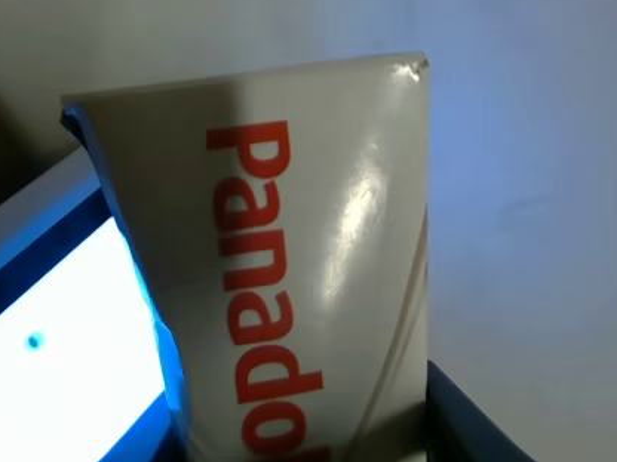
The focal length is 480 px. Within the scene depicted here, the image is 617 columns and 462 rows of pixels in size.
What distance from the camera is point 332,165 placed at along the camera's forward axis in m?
0.066

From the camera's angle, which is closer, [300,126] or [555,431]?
[300,126]

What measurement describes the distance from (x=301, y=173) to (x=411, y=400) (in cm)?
4.0

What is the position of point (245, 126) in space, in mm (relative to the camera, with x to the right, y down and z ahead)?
(-8, -14, 62)

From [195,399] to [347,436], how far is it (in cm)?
2.5

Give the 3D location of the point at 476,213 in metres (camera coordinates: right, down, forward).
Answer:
(0.054, -0.006, 0.156)

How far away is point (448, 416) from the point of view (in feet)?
0.242

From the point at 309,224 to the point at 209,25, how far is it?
93mm

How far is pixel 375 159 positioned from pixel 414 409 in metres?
0.040

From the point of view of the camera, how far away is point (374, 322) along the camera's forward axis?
0.072 metres

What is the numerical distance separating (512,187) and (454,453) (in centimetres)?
10.0

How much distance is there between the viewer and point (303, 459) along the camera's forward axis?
0.075m

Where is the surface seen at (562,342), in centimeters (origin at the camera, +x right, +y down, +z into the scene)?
(9.3, 4.1, 17.7)

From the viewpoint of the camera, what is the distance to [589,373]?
18.3 cm

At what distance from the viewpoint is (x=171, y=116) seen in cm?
6.1

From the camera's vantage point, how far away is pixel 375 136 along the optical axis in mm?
67

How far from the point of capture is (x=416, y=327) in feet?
0.244

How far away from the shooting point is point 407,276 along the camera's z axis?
7.2 centimetres

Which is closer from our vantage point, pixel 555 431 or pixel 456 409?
pixel 456 409

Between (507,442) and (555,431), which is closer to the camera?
(507,442)

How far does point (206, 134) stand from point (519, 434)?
209mm
